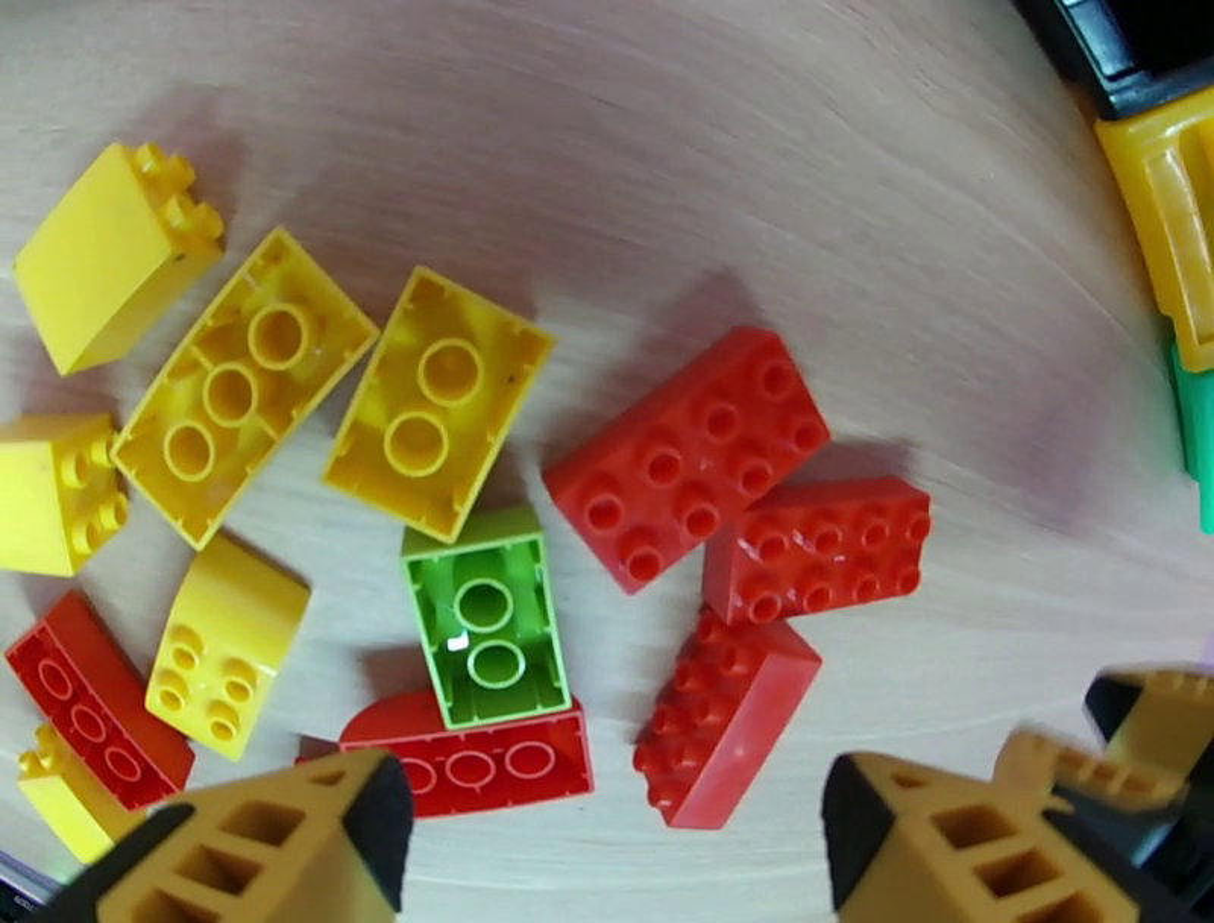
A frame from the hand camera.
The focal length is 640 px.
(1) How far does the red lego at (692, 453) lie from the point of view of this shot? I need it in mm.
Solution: About 142 mm
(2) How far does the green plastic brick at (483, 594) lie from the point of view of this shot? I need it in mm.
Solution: About 144 mm
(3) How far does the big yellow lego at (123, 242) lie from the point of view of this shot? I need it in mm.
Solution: About 87 mm
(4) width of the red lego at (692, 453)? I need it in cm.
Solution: About 3.5 cm
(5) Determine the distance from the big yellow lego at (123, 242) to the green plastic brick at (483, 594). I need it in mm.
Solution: About 113 mm
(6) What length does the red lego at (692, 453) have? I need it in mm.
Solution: About 61 mm
